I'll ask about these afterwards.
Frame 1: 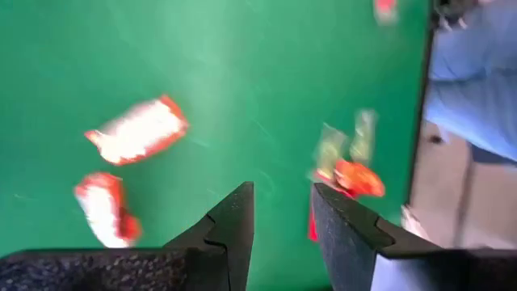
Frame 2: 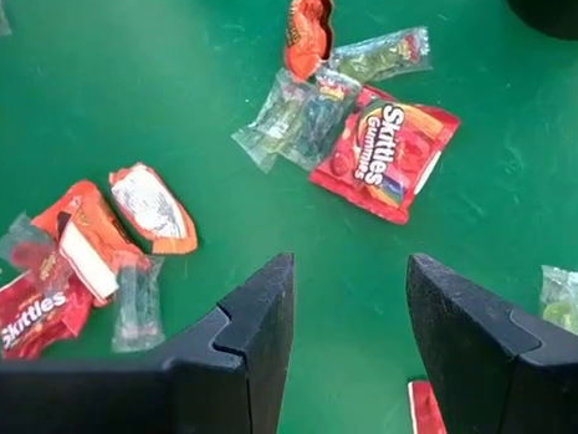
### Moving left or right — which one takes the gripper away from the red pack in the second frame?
left

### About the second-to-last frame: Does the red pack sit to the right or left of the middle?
left

